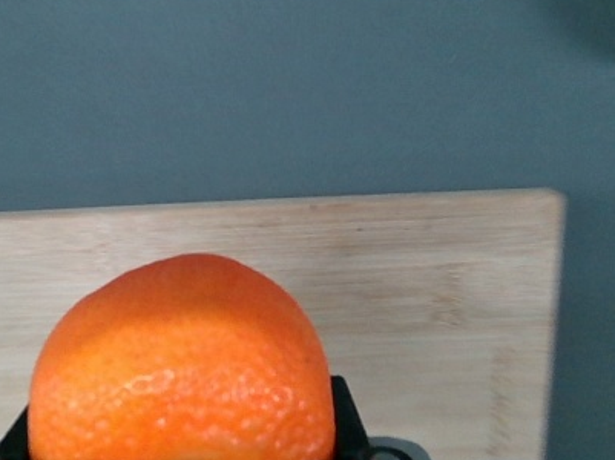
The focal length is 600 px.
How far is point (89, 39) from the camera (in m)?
0.30
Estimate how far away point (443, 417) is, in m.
0.34
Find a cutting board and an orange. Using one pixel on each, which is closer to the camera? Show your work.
Cutting board: at (428, 293), depth ≈ 31.8 cm
Orange: at (183, 411), depth ≈ 10.6 cm
Depths: 10.6 < 31.8
Answer: orange
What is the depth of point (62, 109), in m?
0.31
